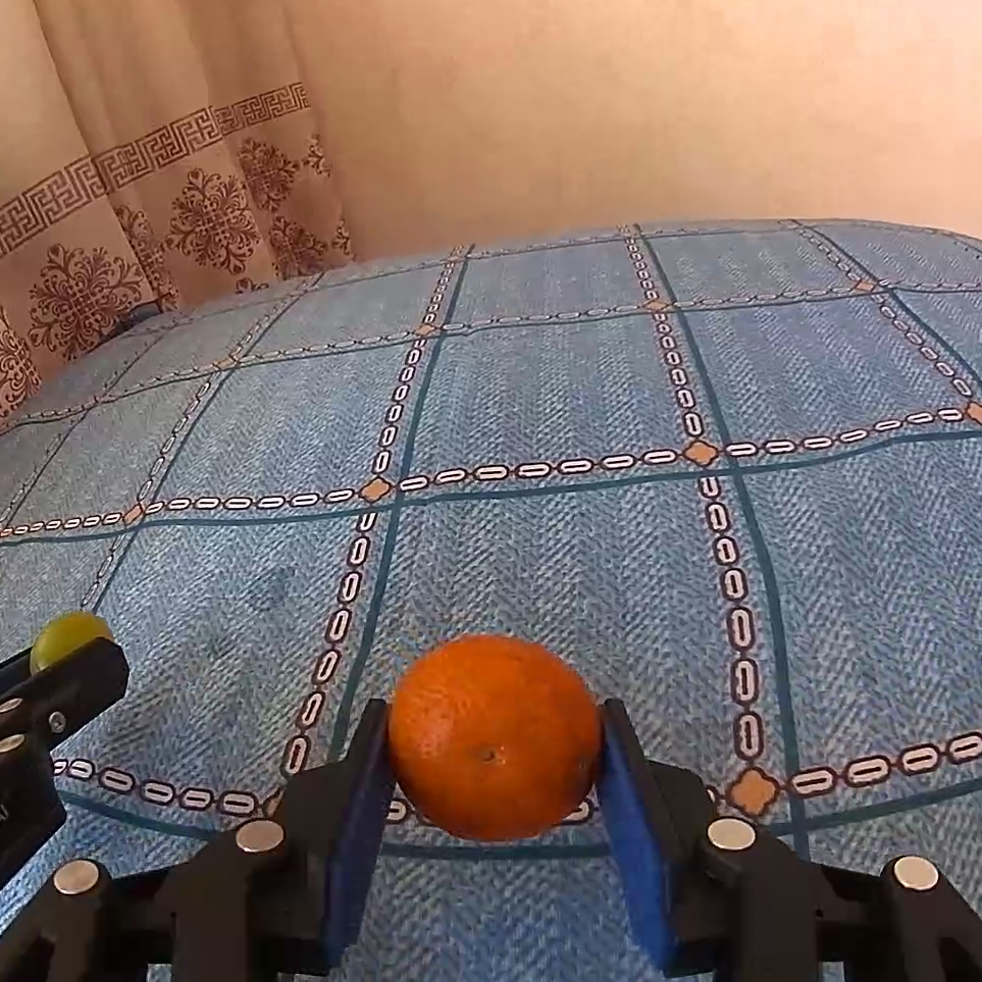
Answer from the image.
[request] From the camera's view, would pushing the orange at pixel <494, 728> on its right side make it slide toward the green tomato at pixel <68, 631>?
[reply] yes
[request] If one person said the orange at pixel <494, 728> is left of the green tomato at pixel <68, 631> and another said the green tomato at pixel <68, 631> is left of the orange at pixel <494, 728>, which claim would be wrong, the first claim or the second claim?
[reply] the first claim
